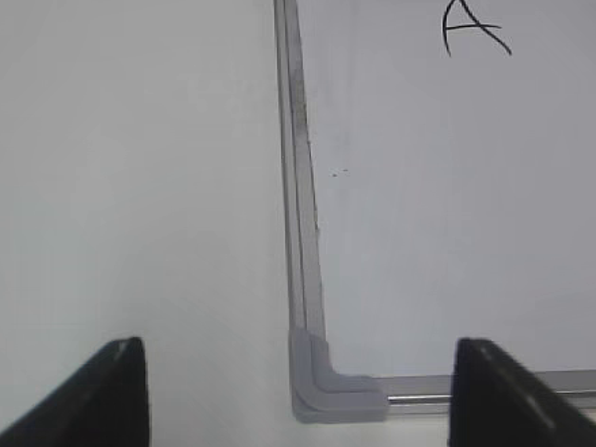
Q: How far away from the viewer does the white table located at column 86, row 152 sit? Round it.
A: 46 centimeters.
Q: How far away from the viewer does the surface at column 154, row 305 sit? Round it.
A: 39 centimeters.
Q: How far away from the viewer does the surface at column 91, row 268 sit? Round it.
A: 40 centimeters.
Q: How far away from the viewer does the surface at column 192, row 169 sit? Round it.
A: 45 centimeters.
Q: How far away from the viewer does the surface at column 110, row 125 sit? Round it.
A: 47 centimeters.
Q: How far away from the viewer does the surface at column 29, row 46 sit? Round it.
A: 53 centimeters.
